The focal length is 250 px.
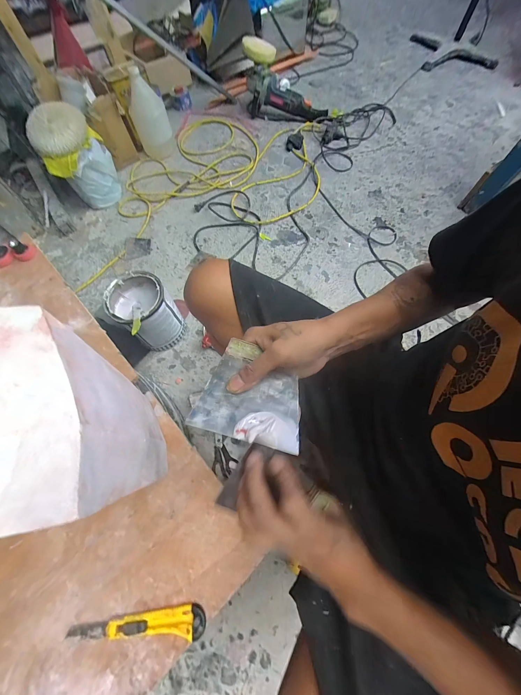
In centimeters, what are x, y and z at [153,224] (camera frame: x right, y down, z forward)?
(-43.8, -50.2, 103.8)

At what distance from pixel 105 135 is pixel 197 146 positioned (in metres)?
0.379

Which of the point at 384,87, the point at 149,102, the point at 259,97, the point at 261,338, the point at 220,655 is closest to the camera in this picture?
the point at 261,338

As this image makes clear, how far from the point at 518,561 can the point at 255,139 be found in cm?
152.4

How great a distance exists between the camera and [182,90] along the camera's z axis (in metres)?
1.240

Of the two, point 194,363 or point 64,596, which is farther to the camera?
point 194,363

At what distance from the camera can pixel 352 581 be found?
0.232m

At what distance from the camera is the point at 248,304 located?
37.9 centimetres

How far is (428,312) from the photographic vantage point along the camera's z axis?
1.168ft

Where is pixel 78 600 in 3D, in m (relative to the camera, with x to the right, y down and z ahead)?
(-0.283, 0.393, 0.394)

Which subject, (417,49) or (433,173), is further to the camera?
(417,49)

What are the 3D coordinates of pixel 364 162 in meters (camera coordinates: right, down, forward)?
(0.460, -0.823, 1.127)

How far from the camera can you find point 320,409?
383 mm

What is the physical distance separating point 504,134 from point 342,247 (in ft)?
3.522

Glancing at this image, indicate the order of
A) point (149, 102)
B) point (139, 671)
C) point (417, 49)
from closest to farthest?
1. point (139, 671)
2. point (149, 102)
3. point (417, 49)

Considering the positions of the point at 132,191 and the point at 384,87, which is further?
the point at 384,87

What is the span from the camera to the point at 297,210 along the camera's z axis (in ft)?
3.371

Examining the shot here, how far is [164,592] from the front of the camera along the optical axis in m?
0.393

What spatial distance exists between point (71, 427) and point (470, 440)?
321 mm

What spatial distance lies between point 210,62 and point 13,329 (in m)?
1.834

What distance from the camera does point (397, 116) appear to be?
1.284 m

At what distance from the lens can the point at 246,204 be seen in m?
1.056

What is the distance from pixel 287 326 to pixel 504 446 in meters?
0.210
